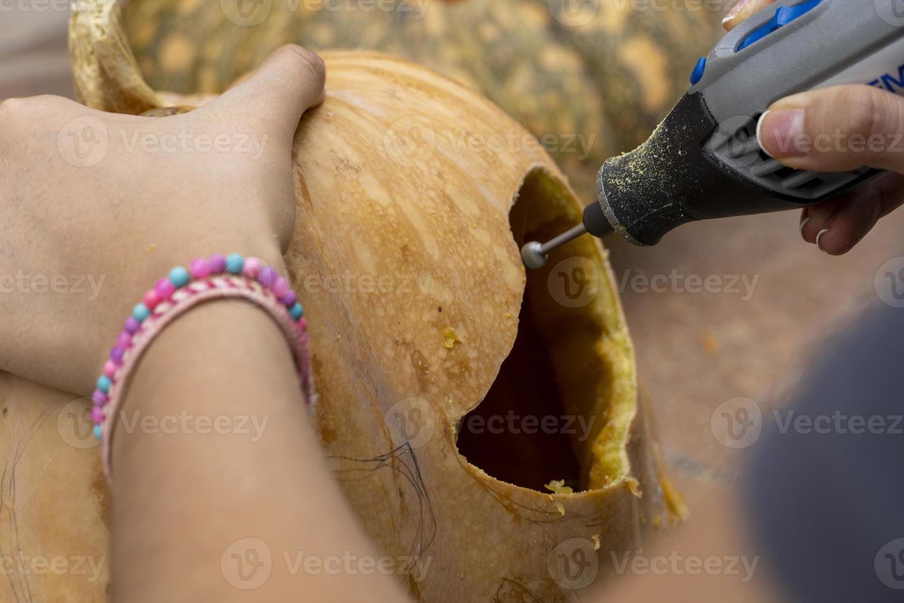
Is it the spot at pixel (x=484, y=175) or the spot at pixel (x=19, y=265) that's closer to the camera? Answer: the spot at pixel (x=19, y=265)
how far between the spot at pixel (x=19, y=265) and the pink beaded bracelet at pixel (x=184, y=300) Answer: 2.8 inches
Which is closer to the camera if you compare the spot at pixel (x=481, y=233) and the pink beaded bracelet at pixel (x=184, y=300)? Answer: the pink beaded bracelet at pixel (x=184, y=300)
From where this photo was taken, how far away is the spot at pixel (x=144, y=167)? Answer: 13.4 inches
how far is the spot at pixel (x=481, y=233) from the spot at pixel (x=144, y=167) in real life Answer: 5.0 inches
